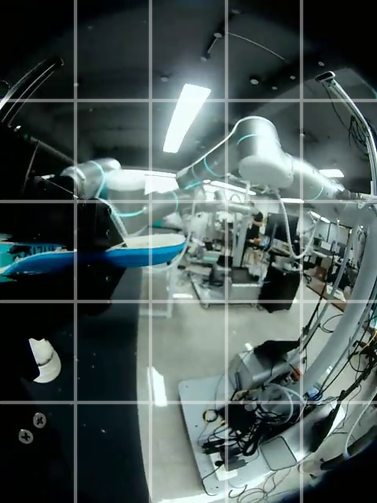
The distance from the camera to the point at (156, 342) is 122.1 cm.
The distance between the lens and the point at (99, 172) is 32.6 cm.
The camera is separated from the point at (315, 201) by 37.5 cm.
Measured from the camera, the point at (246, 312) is 181.6 cm away.
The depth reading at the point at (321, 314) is 41.7 cm.
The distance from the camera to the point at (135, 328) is 34.7 cm.
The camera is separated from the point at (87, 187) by 30.3 cm.
